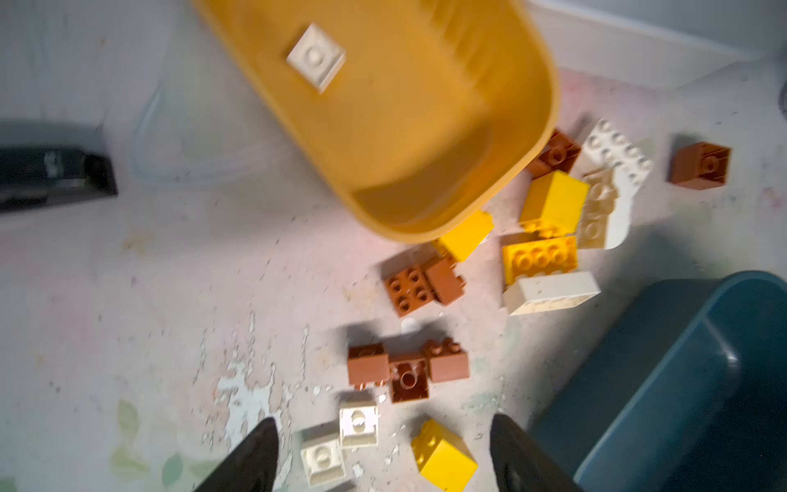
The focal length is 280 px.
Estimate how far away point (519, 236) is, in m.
0.253
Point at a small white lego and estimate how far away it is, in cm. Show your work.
Position in the image: (359, 431)
Edge pixels: (358, 402), (359, 447)
Size in pixels = √((359 − 358)² + (447 − 402)²) = 45 px
Physical size ≈ 3.9 cm
Depth = focal length × physical size ÷ size in pixels = 280 × 3.9 ÷ 45 = 24.3 cm
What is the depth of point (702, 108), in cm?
26.9
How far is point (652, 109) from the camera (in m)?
0.263
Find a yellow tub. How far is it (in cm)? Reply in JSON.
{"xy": [433, 115], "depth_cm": 23.7}
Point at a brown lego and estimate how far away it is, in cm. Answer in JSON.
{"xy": [701, 161], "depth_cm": 25.1}
